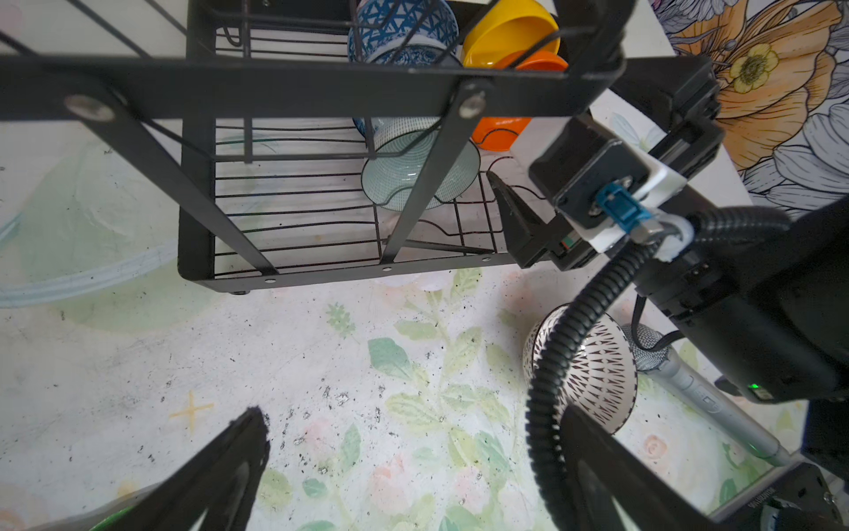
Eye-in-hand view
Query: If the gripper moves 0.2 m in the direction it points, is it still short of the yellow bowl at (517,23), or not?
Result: Yes.
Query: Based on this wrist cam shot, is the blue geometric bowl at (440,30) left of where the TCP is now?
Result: No.
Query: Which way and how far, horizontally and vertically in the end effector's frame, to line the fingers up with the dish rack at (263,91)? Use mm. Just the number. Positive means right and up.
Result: -38, 89
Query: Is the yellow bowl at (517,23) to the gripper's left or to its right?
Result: right
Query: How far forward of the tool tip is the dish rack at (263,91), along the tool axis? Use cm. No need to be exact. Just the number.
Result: 3
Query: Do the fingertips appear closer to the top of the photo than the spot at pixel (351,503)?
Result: Yes.
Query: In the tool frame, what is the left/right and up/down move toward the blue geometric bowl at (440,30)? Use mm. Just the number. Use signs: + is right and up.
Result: 29, 138
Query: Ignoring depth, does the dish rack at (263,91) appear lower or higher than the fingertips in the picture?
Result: Higher.
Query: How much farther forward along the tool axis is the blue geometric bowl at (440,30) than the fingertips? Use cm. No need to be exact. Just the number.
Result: 27
